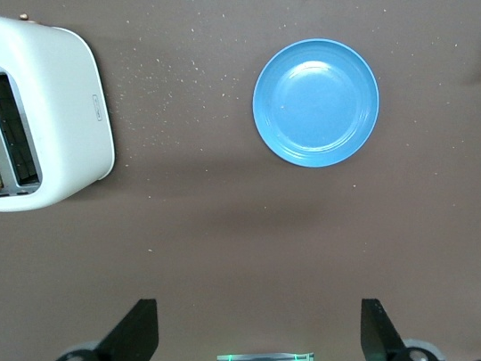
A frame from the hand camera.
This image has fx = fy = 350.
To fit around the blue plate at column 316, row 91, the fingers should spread 19.6 cm.
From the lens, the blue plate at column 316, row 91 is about 55.0 cm away.
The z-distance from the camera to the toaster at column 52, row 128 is 39.7 cm.
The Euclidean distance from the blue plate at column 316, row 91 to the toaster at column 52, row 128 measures 36.4 cm.
